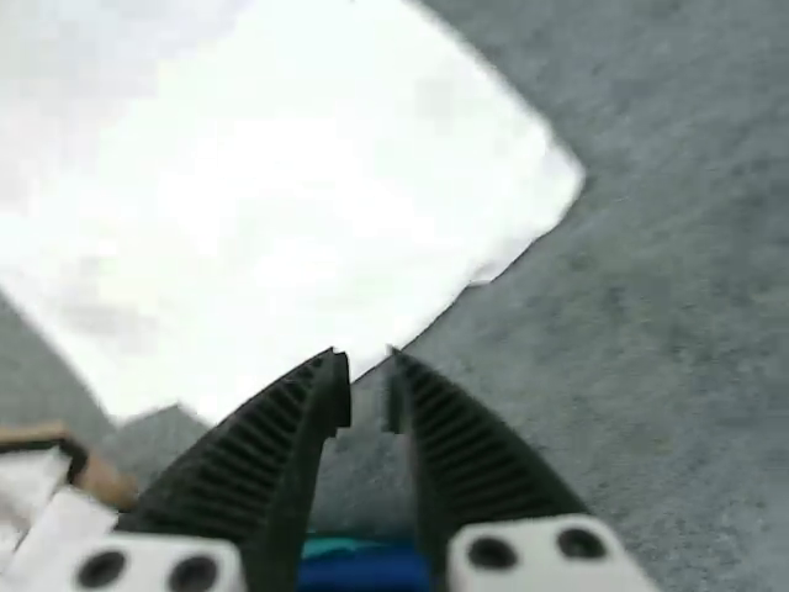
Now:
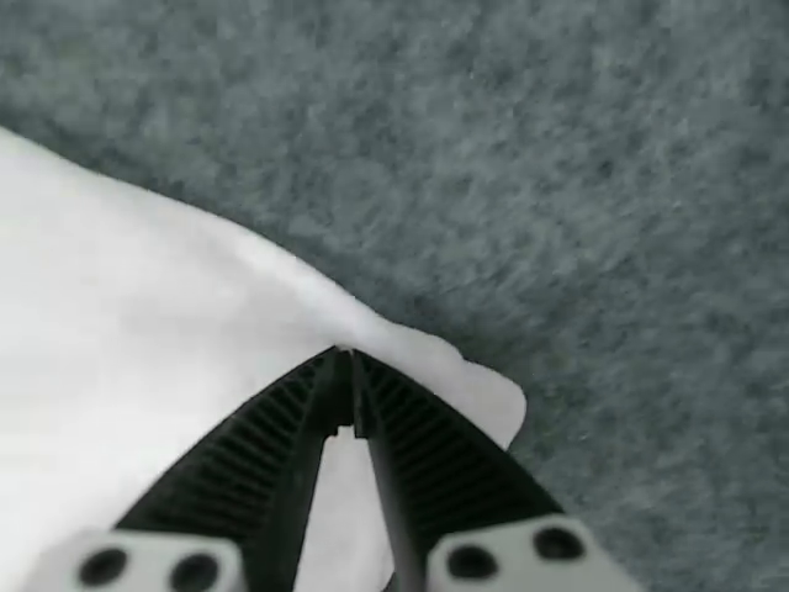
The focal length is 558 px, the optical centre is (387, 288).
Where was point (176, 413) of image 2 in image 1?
[384, 114]
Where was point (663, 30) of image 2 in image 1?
out of view
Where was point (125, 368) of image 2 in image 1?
[361, 73]
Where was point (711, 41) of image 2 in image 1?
out of view
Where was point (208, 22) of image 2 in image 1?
out of view
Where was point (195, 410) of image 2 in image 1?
[396, 114]
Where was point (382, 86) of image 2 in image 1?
out of view
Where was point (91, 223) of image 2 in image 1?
out of view
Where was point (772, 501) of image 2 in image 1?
[733, 260]
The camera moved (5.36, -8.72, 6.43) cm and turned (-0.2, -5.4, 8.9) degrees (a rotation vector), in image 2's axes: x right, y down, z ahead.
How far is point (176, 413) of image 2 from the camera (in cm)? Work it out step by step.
Same point in image 1: (384, 114)
Lens distortion: small
With the camera's turn undone = (384, 114) rotated by (0.2, 5.4, -8.9) degrees = (409, 110)
Disparity in y = 110 - 413 = -303 px
Pixels from centre = 110 - 288 = -178 px
Depth = (focal length × move down - pixels from centre × move ahead) / disparity = (558 × (-8.72) - (-178) × 6.43) / (-303) = (-4865.76 - (-1144.54)) / (-303) = -3721.22 / (-303) = 12.3 cm
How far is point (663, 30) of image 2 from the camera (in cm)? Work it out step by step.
Same point in image 1: out of view, so can't triangulate
Depth ≈ 9.7 cm
